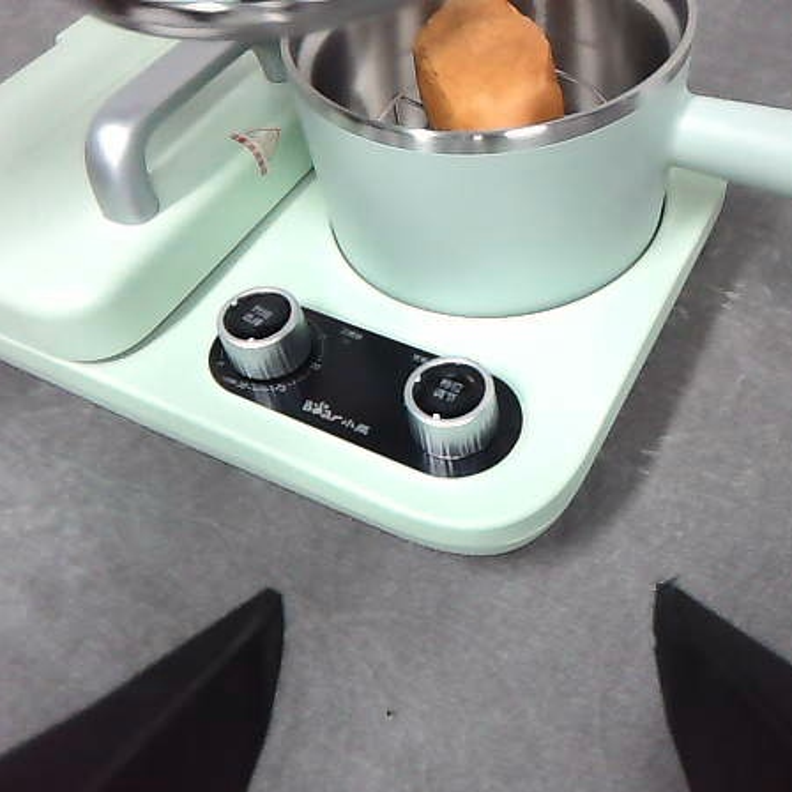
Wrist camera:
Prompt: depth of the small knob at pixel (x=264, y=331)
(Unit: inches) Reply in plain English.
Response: Looking through the camera, the small knob at pixel (x=264, y=331) is about 12.0 in away.

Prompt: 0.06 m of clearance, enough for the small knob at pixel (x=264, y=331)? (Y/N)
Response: Y.

